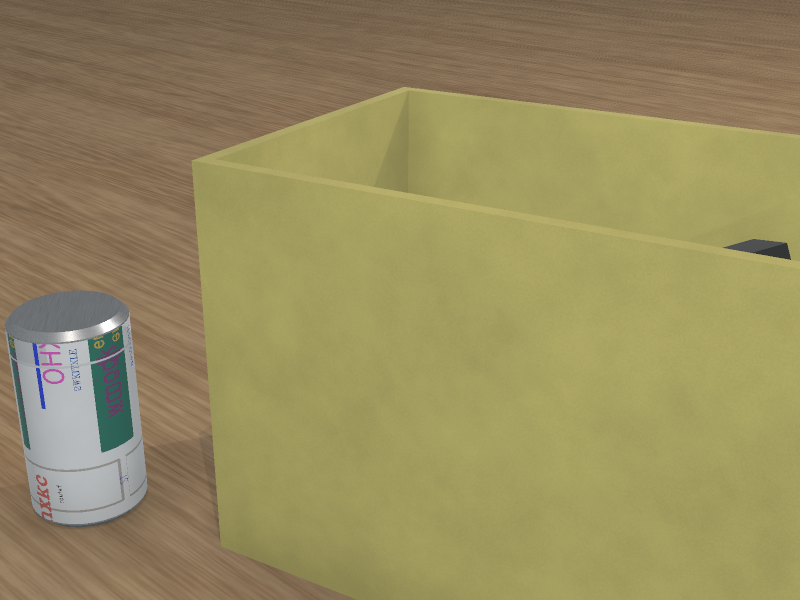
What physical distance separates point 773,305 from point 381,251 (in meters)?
0.166

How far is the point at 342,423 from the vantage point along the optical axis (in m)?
0.513

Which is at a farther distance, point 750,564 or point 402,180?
point 402,180

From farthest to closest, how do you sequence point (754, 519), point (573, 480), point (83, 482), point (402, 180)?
point (402, 180) > point (83, 482) > point (573, 480) > point (754, 519)

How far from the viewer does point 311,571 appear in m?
0.560

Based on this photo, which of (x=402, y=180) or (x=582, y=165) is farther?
(x=402, y=180)

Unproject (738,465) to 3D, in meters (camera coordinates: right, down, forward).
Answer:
(0.131, 0.064, 0.414)

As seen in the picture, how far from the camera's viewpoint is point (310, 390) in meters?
0.517

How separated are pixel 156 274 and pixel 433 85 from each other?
894 mm

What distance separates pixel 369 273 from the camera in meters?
0.474

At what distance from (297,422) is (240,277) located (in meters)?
0.077

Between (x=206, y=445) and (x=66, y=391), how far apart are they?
0.140 metres

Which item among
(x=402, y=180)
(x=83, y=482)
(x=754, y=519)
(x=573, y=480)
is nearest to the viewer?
(x=754, y=519)

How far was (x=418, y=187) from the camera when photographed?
67.5 centimetres

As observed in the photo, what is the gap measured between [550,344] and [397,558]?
0.152 metres

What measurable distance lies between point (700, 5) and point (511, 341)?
8.044 ft

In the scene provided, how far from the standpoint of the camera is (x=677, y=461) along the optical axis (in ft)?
1.401

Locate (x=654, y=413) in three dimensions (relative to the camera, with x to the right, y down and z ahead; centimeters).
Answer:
(10.1, 4.5, 42.5)

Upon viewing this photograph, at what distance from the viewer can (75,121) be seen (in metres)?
1.517

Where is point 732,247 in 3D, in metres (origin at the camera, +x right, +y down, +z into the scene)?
(0.168, -0.026, 0.538)

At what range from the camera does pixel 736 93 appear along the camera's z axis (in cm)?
170.1

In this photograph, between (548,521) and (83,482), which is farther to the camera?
(83,482)

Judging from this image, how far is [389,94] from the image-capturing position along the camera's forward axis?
2.113 feet
